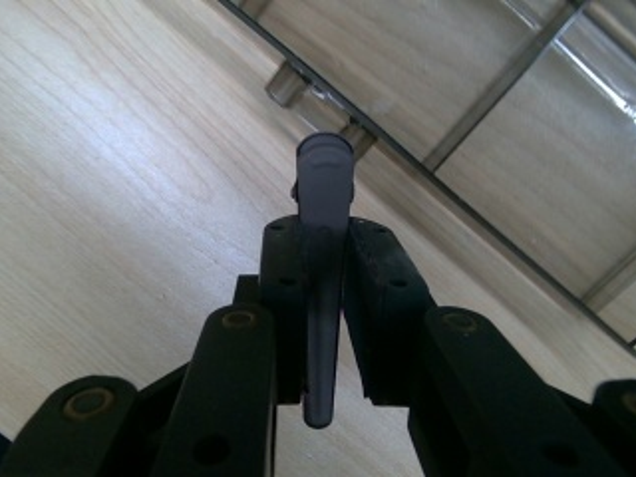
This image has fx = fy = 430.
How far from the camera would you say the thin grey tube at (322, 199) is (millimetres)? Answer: 85 mm
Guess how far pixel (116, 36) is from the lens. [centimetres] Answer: 13.8 cm
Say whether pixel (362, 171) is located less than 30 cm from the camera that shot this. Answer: yes
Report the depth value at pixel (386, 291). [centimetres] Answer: 7.5 cm
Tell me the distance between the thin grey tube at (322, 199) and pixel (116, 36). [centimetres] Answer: 10.4 cm
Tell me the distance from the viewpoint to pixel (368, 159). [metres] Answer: 0.145 m
